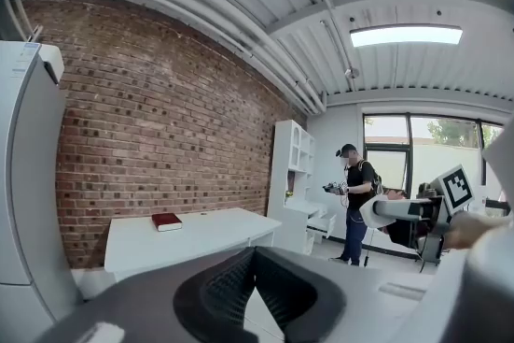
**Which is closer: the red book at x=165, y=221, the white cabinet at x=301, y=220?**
red book

